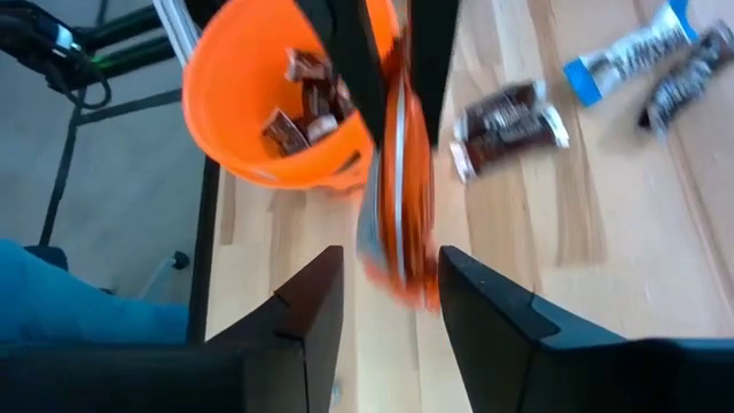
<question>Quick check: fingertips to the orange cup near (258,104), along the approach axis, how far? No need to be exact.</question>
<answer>about 0.21 m</answer>
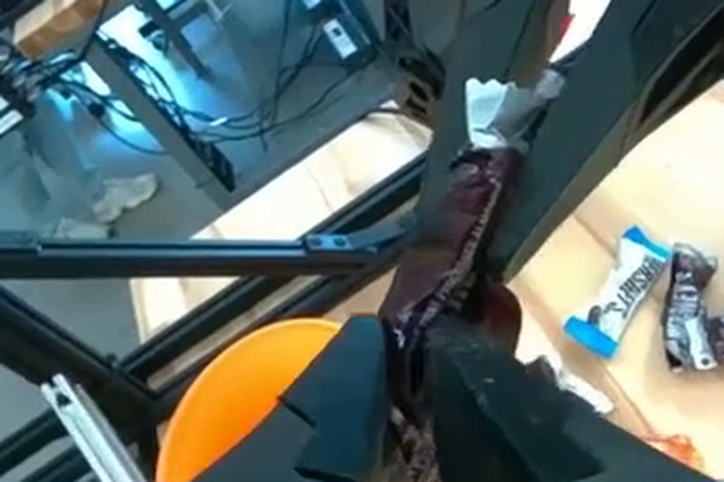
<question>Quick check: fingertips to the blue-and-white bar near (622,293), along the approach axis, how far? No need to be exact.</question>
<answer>about 0.29 m</answer>
